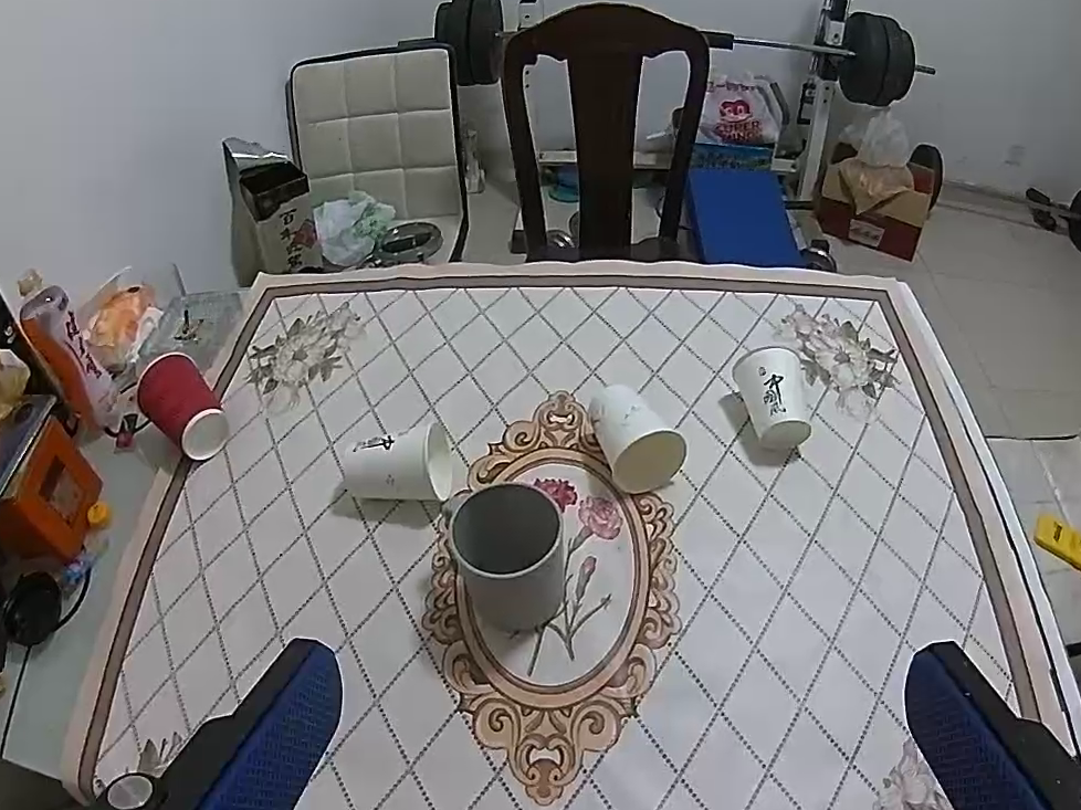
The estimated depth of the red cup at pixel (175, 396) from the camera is 60.7 centimetres.
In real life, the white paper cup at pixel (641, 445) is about 10.2 centimetres long.
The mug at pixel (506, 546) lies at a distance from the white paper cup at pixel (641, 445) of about 15.0 centimetres.
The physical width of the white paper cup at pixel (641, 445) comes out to 5.9 centimetres.
